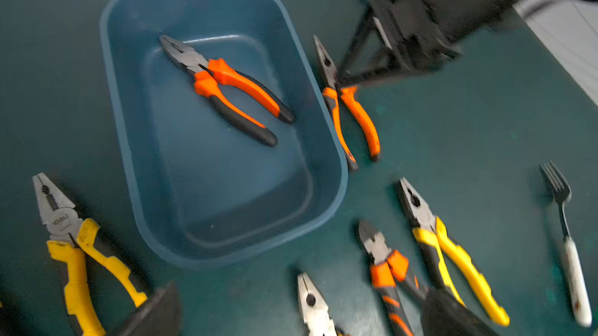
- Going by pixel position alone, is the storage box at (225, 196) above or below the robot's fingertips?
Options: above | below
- above
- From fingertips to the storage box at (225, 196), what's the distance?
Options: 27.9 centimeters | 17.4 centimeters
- 17.4 centimeters
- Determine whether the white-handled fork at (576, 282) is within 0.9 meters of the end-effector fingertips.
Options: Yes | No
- Yes
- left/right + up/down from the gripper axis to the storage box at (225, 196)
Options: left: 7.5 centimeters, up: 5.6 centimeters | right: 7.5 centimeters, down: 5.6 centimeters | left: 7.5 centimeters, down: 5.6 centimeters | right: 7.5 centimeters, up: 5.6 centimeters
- left: 7.5 centimeters, down: 5.6 centimeters
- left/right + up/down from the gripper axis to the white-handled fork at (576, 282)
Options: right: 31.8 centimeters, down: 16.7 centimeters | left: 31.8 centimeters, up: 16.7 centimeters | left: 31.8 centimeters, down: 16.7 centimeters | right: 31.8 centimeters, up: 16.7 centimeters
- right: 31.8 centimeters, down: 16.7 centimeters
